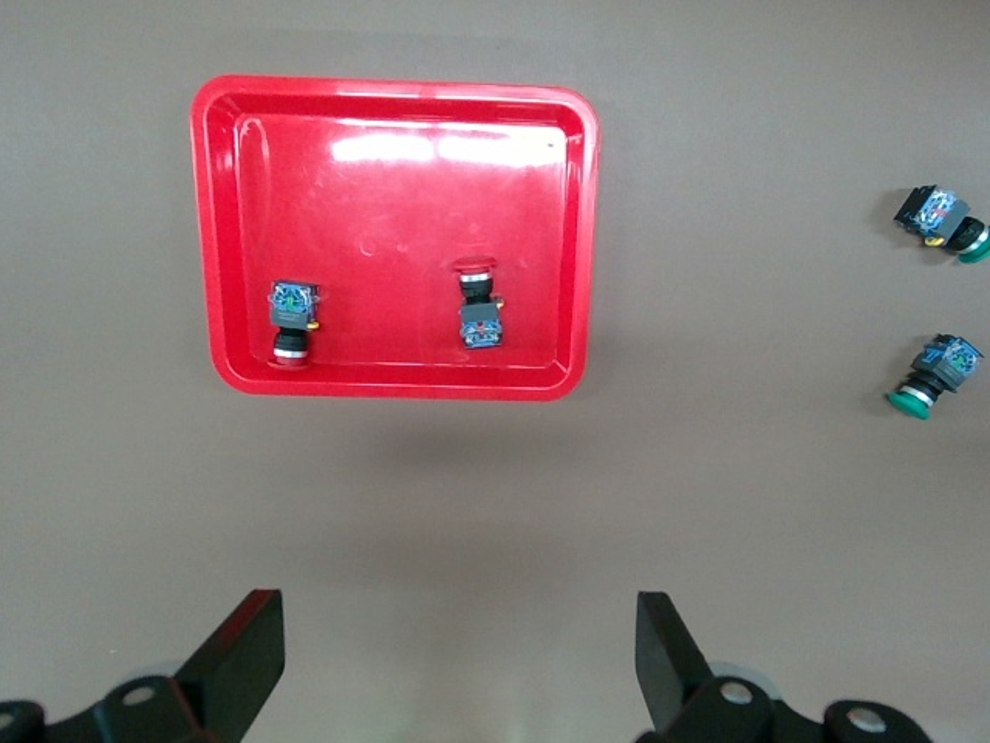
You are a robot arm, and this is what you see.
Estimate the red tray's real width, not how big it looks in the image. -> My estimate is 33.0 centimeters.
distance camera the red tray -> About 52.1 centimeters from the camera.
